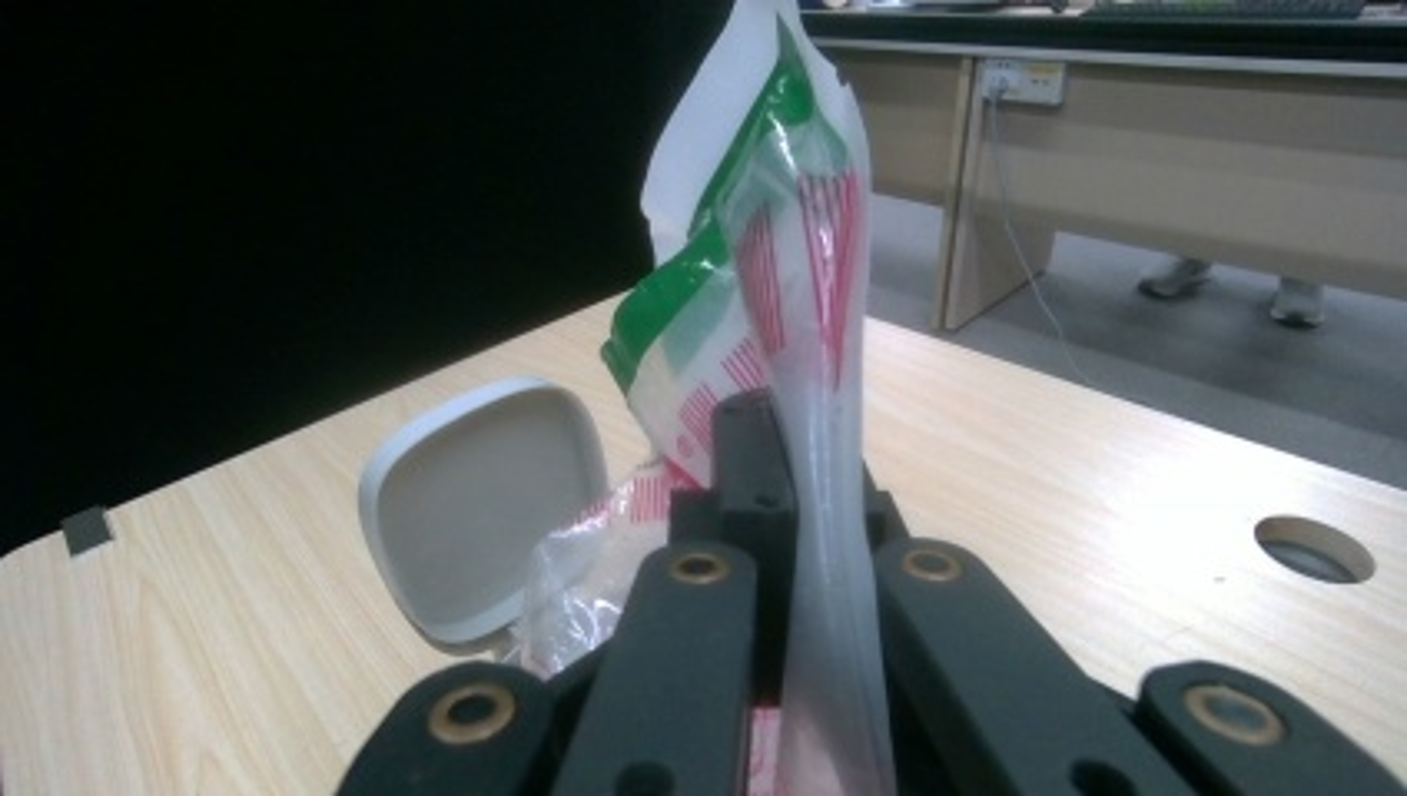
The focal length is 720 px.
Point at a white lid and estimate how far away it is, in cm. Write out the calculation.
Position in the image: (486, 472)
Opposite edges: (376, 562), (599, 451)
Apparent span = √((599 - 376)² + (562 - 451)²) = 249 px
True span ≈ 7.5 cm
Depth = focal length × true span / apparent span = 720 × 7.5 / 249 = 21.7 cm
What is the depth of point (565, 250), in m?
0.833
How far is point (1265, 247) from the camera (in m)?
1.413
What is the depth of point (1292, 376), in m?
1.680
